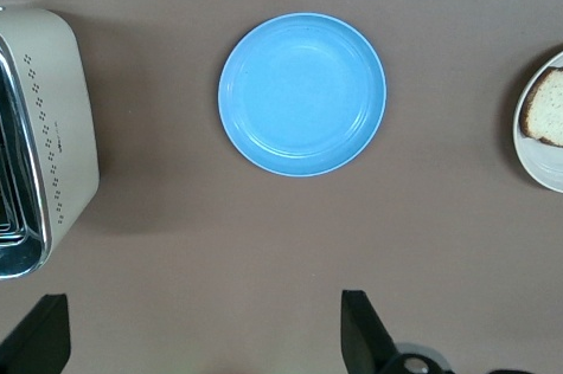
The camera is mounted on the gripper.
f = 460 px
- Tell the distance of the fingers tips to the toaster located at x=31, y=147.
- about 11.6in
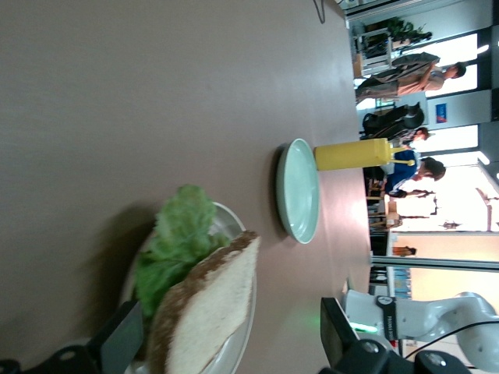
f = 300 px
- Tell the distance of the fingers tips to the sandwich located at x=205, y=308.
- about 3.2in
